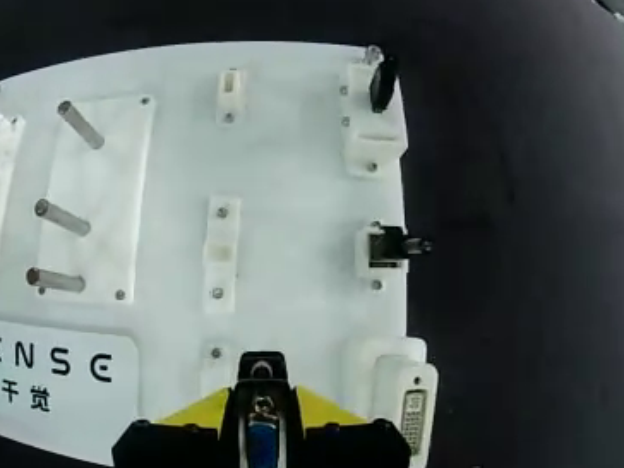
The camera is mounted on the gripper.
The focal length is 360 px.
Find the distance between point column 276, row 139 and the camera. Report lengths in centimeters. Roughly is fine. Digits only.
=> 19
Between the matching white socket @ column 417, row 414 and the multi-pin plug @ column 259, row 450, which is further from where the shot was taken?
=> matching white socket
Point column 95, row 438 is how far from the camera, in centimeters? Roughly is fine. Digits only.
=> 15
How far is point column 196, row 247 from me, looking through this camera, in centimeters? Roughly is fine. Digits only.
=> 18
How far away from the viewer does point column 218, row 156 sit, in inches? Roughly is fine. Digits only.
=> 7
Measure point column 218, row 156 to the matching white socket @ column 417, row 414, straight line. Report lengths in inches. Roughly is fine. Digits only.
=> 6
